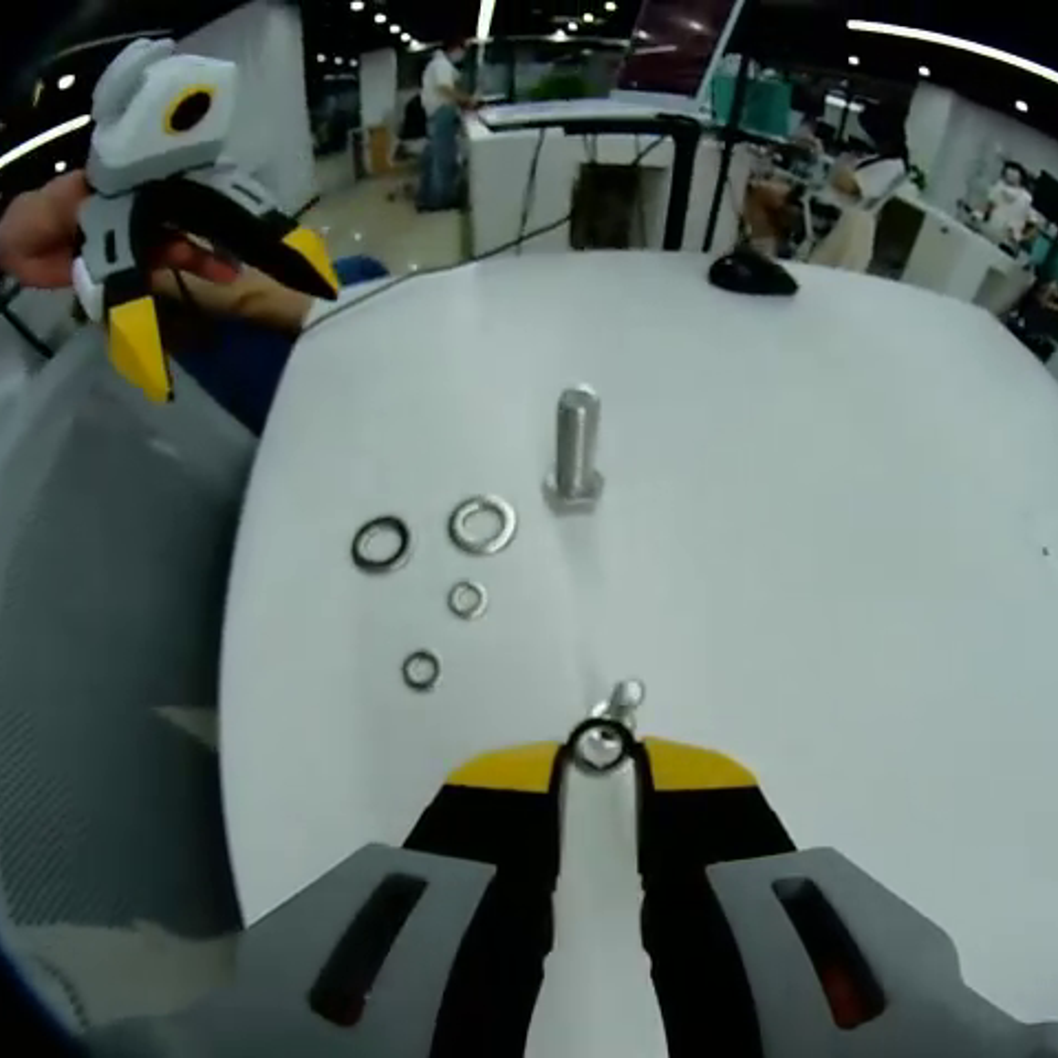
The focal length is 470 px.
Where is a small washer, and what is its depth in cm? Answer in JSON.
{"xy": [481, 505], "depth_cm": 24.9}
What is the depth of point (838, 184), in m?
1.292
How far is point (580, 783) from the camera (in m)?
0.171
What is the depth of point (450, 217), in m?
2.727
